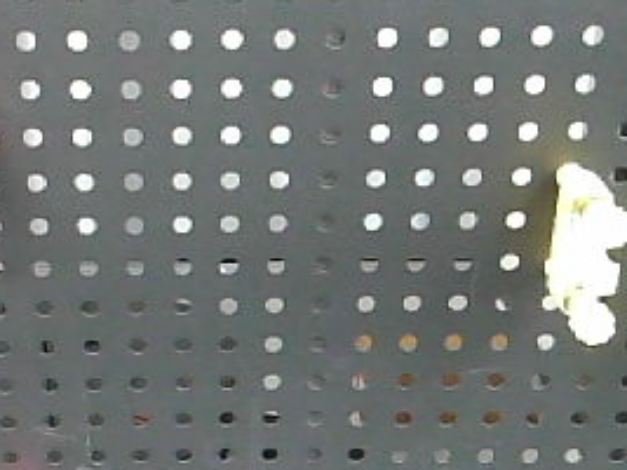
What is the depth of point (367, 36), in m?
0.354
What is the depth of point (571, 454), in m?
0.426
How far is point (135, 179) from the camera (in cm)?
37.4
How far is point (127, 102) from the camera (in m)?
0.363
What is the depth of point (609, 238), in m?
0.344
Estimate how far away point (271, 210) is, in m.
0.381
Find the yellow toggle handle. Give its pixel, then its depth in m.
(595, 222), 0.344 m
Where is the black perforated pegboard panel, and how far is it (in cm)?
(278, 34), 35.3 cm
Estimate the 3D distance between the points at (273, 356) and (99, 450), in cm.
7.4
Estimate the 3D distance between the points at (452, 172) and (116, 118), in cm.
11.0
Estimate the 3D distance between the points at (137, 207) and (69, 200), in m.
0.022
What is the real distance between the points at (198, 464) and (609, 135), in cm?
18.4
